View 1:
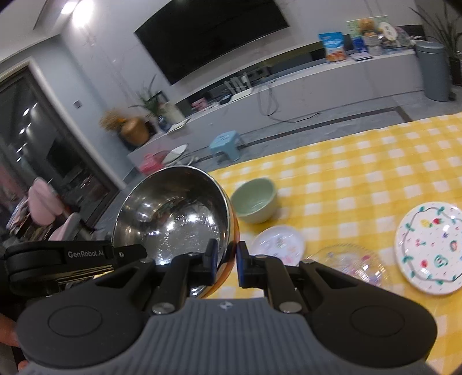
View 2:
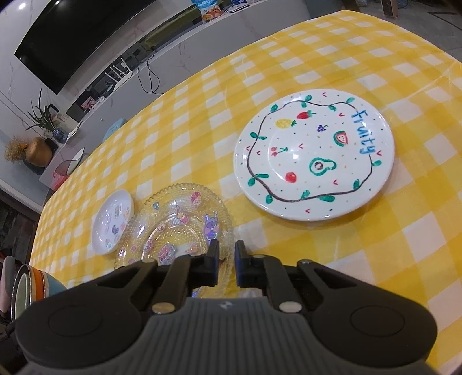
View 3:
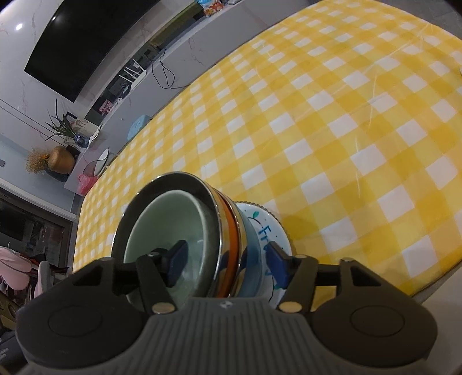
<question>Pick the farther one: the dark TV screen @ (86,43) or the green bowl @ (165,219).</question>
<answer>the dark TV screen</answer>
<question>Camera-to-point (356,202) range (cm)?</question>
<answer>16.8 cm</answer>
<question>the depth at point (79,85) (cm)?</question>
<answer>134.2 cm</answer>
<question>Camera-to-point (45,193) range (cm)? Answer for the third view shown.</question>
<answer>190.2 cm</answer>
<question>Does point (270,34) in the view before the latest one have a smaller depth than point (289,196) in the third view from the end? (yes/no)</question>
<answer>no</answer>
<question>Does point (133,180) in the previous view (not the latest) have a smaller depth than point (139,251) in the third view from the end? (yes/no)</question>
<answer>no</answer>
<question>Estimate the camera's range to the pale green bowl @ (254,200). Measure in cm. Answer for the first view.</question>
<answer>41.6 cm</answer>
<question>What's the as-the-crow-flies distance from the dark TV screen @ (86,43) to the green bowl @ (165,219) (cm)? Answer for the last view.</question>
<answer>181.9 cm</answer>
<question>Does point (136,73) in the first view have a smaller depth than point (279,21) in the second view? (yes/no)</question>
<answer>no</answer>
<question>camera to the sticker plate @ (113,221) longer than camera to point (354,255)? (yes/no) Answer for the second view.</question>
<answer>yes</answer>
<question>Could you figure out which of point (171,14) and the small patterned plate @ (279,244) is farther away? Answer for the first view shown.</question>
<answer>point (171,14)</answer>
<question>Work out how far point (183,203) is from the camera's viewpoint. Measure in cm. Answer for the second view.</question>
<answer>19.9 cm</answer>
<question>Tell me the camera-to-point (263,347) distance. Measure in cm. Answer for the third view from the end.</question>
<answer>4.2 cm</answer>
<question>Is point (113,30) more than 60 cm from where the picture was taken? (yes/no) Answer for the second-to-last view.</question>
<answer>yes</answer>
